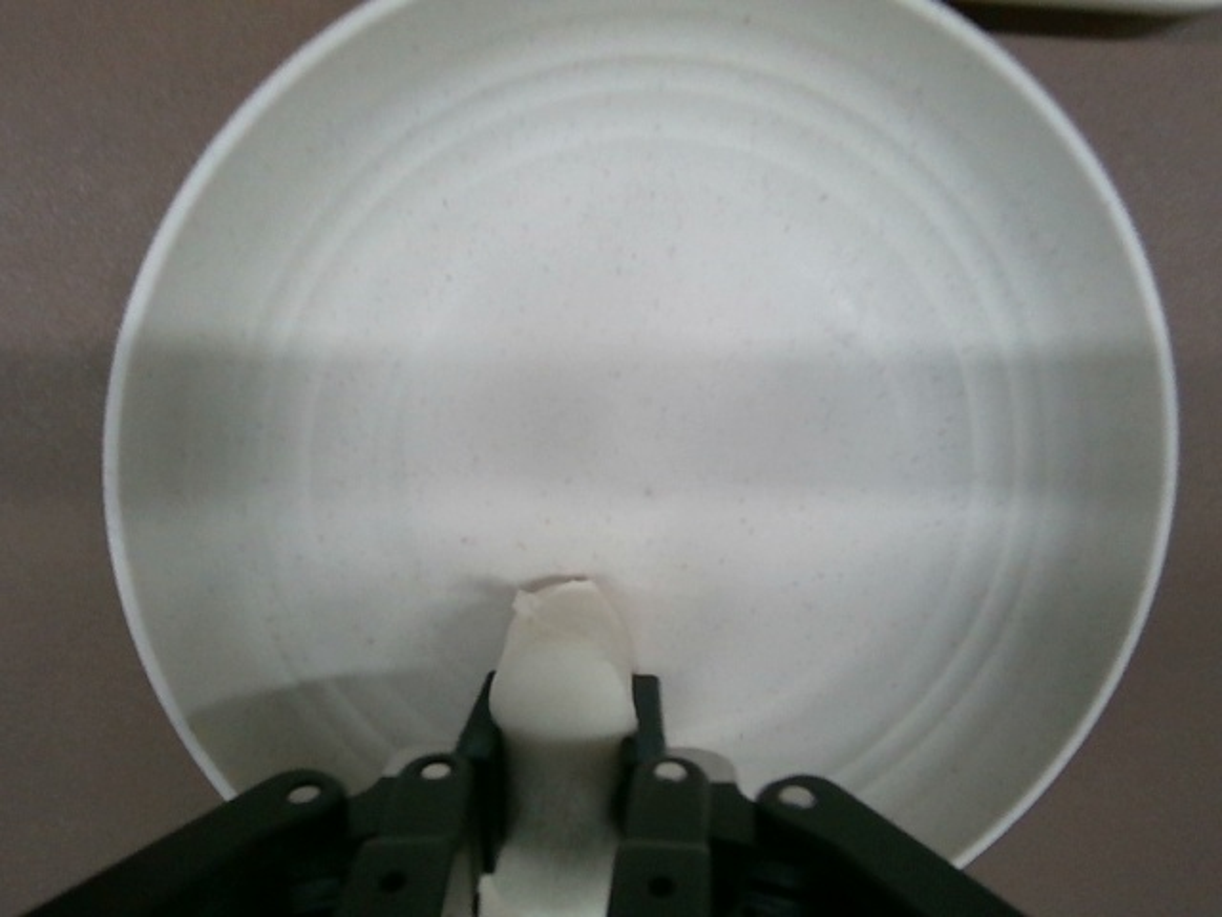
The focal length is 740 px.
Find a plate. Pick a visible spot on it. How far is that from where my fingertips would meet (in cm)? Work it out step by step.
Where the fingertips would meet: at (570, 746), depth ≈ 16.4 cm
Plate: at (739, 314), depth ≈ 15.2 cm
Forward = object depth − fingertip depth = 15.2 − 16.4 = -1.2 cm
Right of the fingertips ≈ 3.6 cm
Down from the fingertips ≈ -9.4 cm
Distance = √(forward² + right² + down²) = √((-1.2)² + 3.6² + (-9.4)²) = 10.1 cm
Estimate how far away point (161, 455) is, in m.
0.131
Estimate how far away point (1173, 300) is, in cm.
16.3
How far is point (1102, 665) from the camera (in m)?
0.159
